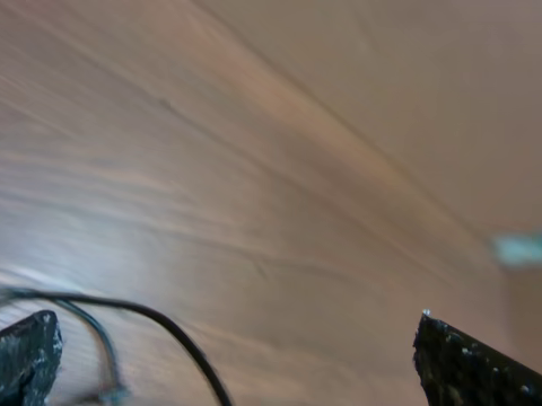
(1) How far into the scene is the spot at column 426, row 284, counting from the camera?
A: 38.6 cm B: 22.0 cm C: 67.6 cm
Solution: C
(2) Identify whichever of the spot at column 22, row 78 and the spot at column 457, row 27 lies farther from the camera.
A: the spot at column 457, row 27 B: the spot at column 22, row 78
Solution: A
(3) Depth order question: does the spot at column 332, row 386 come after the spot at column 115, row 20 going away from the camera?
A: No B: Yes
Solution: B
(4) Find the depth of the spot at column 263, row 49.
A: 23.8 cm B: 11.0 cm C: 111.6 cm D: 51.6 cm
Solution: D
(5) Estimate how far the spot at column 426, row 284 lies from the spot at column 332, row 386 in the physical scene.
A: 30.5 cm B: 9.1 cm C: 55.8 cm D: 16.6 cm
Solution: A
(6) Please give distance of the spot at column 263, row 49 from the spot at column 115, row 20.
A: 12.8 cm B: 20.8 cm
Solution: B
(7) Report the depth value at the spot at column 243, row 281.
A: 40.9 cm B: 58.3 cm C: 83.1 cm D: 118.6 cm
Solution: A
